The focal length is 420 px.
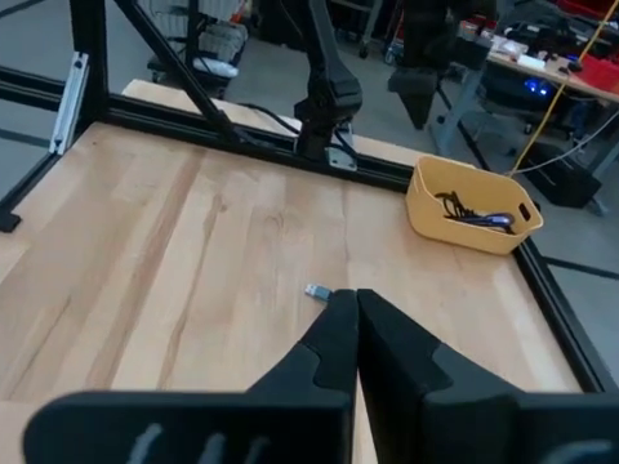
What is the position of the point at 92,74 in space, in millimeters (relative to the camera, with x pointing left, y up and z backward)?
(325, 236, -619)

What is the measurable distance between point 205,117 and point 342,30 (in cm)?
405.2

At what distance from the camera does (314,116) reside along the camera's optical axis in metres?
0.675

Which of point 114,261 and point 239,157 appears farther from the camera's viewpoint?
point 239,157

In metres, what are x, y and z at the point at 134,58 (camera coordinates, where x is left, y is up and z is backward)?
(1.106, 1.097, -2.626)

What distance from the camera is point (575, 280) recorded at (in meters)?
2.168

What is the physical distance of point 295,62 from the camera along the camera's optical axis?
139.92 inches

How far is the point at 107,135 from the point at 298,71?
9.888 ft

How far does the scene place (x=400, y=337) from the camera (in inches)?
2.98

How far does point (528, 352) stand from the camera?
20.90 inches

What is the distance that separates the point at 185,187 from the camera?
1.969 feet

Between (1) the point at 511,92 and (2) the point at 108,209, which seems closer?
(2) the point at 108,209

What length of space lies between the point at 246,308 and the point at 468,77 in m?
2.802

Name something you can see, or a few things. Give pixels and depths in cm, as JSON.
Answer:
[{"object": "bin", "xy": [453, 223], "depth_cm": 63.5}]

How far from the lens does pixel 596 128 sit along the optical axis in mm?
3138

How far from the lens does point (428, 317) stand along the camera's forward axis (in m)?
0.533

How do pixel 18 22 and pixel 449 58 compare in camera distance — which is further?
pixel 18 22

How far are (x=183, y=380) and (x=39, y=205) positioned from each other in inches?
11.58
